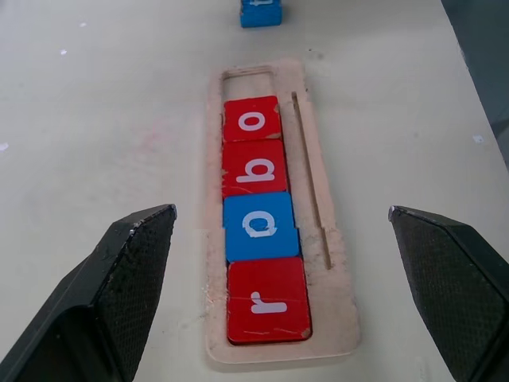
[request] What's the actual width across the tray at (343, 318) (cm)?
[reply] I'd estimate 6.1 cm.
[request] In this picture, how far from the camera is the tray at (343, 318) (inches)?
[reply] Around 4.8 in.
